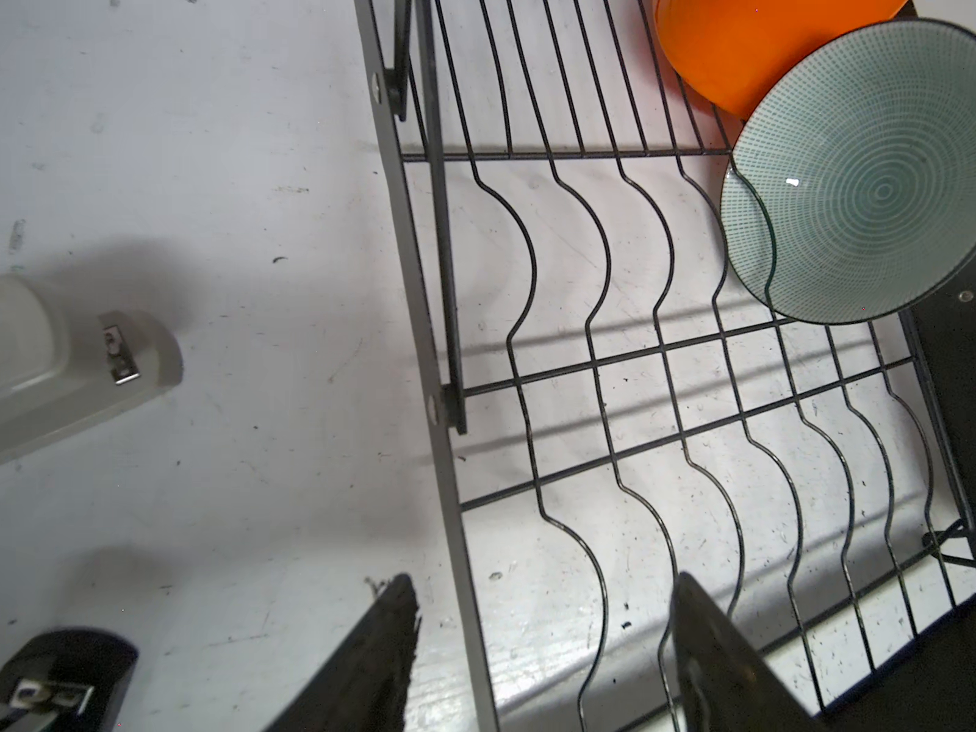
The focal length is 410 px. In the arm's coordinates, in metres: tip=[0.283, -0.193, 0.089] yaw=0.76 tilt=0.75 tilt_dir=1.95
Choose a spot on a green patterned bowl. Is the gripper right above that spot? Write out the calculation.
Green patterned bowl: at (878, 148)
Where the gripper would land: (472, 533)
Error right in the picture ≈ 0.160 m
Error up in the picture ≈ 0.151 m
Picture right, in the arm's axes = (cos(yaw), sin(yaw)) = (cos(0.76), sin(0.76)) = (0.725, 0.689)
Picture up, in the arm's axes = (-sin(yaw), cos(yaw)) = (-0.689, 0.725)
Move = error right × picture right + error up × picture up = 0.160 × (0.725, 0.689) + 0.151 × (-0.689, 0.725) = (0.012, 0.220) m
Target = tip + move = (0.283, -0.193) + (0.012, 0.220) = (0.295, 0.027) m
Distance to move = √(0.012² + 0.220²) = 0.220 m
Lined up (within 0.02 m)? 0.220 ≥ 0.02, so no
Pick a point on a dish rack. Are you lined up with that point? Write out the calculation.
Dish rack: at (857, 461)
Where the gripper would land: (472, 533)
Error right in the picture ≈ 0.212 m
Error up in the picture ≈ 0.025 m
Picture right, in the arm's axes = (cos(yaw), sin(yaw)) = (cos(0.76), sin(0.76)) = (0.725, 0.689)
Picture up, in the arm's axes = (-sin(yaw), cos(yaw)) = (-0.689, 0.725)
Move = error right × picture right + error up × picture up = 0.212 × (0.725, 0.689) + 0.025 × (-0.689, 0.725) = (0.136, 0.164) m
Target = tip + move = (0.283, -0.193) + (0.136, 0.164) = (0.419, -0.029) m
Distance to move = √(0.136² + 0.164²) = 0.213 m
Lined up (within 0.02 m)? 0.213 ≥ 0.02, so no
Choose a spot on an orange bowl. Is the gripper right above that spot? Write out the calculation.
Orange bowl: at (732, 44)
Where the gripper would land: (472, 533)
Error right in the picture ≈ 0.108 m
Error up in the picture ≈ 0.208 m
Picture right, in the arm's axes = (cos(yaw), sin(yaw)) = (cos(0.76), sin(0.76)) = (0.725, 0.689)
Picture up, in the arm's axes = (-sin(yaw), cos(yaw)) = (-0.689, 0.725)
Move = error right × picture right + error up × picture up = 0.108 × (0.725, 0.689) + 0.208 × (-0.689, 0.725) = (-0.065, 0.225) m
Target = tip + move = (0.283, -0.193) + (-0.065, 0.225) = (0.218, 0.032) m
Distance to move = √((-0.065)² + 0.225²) = 0.234 m
Lined up (within 0.02 m)? 0.234 ≥ 0.02, so no
